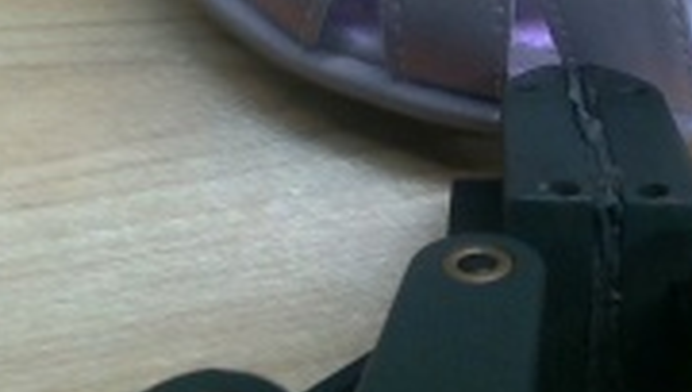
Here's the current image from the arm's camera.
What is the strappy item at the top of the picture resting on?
A light wooden surface
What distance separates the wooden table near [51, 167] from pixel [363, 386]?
3 inches.
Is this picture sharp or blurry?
It is rather blurry and soft, with little fine detail.
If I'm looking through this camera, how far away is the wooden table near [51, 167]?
5 inches.
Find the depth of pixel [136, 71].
5 inches.
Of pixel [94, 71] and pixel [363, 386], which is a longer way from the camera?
Pixel [94, 71].
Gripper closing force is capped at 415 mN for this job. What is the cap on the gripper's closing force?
The closing force is capped at 415 mN.
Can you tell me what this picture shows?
Dark gripper parts, one with a brass-coloured ring, are seen over a pale wood-grain surface, with a purplish item with stitched-looking straps at the top edge.
